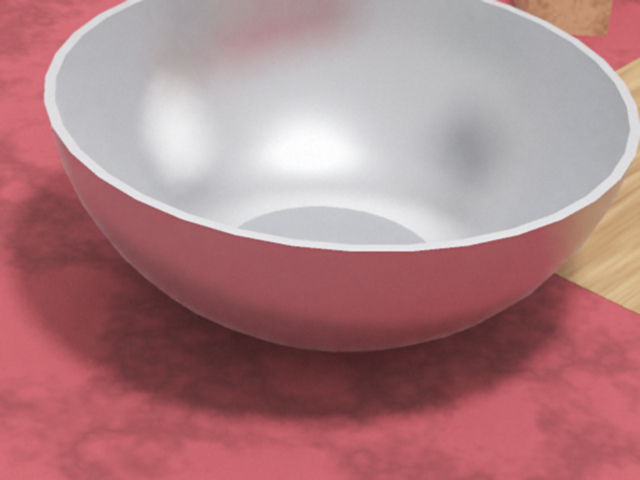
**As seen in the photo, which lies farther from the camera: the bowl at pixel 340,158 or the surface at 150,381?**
the bowl at pixel 340,158

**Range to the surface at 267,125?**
614 millimeters

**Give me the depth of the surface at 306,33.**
617 millimeters

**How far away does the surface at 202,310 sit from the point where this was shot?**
511 millimeters

